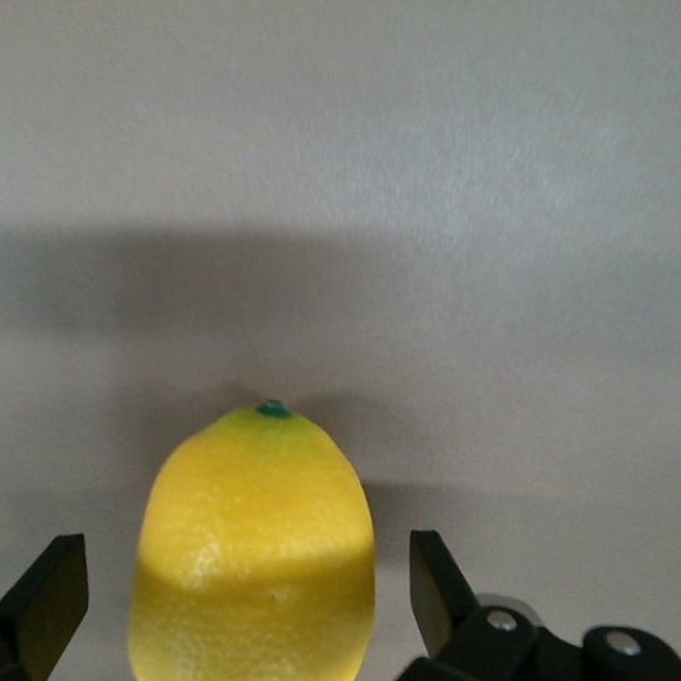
What's the fingertip-to-target distance if the target is the lemon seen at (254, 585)?
1: 4.7 cm
2: 8.7 cm
1
